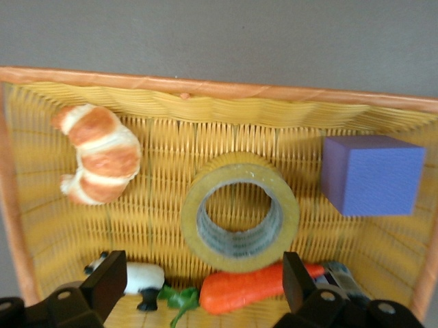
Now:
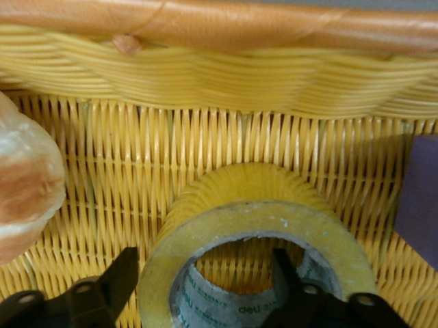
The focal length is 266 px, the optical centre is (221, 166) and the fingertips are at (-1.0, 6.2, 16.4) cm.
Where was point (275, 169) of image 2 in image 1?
[251, 154]
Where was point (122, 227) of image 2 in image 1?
[165, 190]
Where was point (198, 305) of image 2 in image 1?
[209, 231]
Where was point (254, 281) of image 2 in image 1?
[242, 225]
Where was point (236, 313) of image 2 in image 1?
[231, 240]
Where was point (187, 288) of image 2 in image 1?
[204, 221]
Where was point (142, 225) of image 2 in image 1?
[176, 188]
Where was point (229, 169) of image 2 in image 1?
[226, 154]
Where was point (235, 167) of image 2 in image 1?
[230, 153]
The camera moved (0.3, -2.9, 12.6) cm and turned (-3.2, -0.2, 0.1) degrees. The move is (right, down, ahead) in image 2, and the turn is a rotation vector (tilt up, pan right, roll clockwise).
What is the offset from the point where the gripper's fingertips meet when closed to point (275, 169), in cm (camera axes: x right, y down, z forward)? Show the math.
In image 1: (251, 154)
Lens distortion: small
With the camera's turn undone = (251, 154) rotated by (3.2, 0.2, -0.1) degrees = (252, 139)
Disparity in y = 139 - 169 = -30 px
Pixels from centre = 139 - 166 = -27 px
Depth = (focal length · move down - pixels from centre · move ahead) / disparity = (266 · (-2.9) - (-27) · 12.6) / (-30) = (-771.4 - (-340.2)) / (-30) = -431.2 / (-30) = 14.4 cm
Right of the camera = (x - centre x) · depth / focal length = (275 - 221) · 14.4 / 266 = 2.9 cm
Down from the camera = (y - centre y) · depth / focal length = (169 - 166) · 14.4 / 266 = 0.2 cm
From the fingertips = (right, down, depth) - fingertips = (2.9, 0.2, 14.4) - (-1.0, 6.2, 16.4) = (3.9, -6.0, -2.0) cm
Between the fingers? no
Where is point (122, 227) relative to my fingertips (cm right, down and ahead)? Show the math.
In image 1: (165, 190)
Lens distortion: small
With the camera's turn undone = (165, 190) rotated by (3.2, 0.2, -0.1) degrees = (166, 175)
Disparity in y = 175 - 227 = -52 px
Pixels from centre = 175 - 166 = 9 px
Depth = (focal length · move down - pixels from centre · move ahead) / disparity = (266 · (-2.9) - 9 · 12.6) / (-52) = (-771.4 - 113.4) / (-52) = -884.8 / (-52) = 17.0 cm
Right of the camera = (x - centre x) · depth / focal length = (122 - 221) · 17.0 / 266 = -6.3 cm
Down from the camera = (y - centre y) · depth / focal length = (227 - 166) · 17.0 / 266 = 3.9 cm
From the fingertips = (right, down, depth) - fingertips = (-6.3, 3.9, 17.0) - (-1.0, 6.2, 16.4) = (-5.3, -2.3, 0.6) cm
Between the fingers? no
